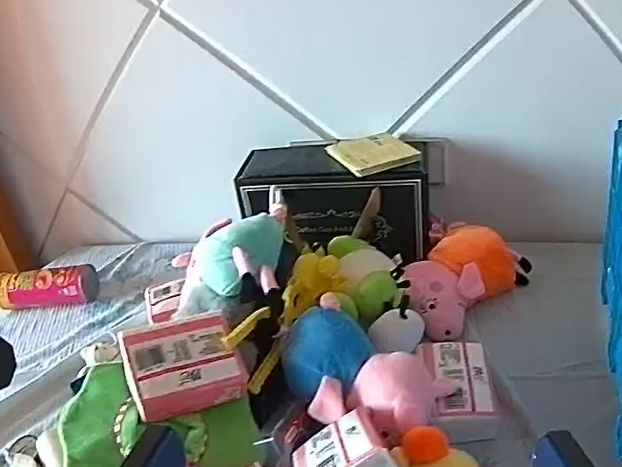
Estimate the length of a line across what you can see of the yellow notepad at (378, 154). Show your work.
Real size ≈ 11.9 cm
Edges: (336, 161), (417, 149)
Size in pixels = √((417 - 336)² + (161 - 149)²) = 82 px
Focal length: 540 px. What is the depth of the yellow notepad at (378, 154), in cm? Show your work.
Depth = focal length × real size / size in pixels = 540 × 11.9 / 82 = 78.4 cm
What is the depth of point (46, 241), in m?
1.073
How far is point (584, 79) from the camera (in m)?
0.722
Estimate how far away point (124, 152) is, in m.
0.911
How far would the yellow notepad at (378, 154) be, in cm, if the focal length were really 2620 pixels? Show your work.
Depth = focal length × real size / size in pixels = 2620 × 11.9 / 82 = 380.2 cm
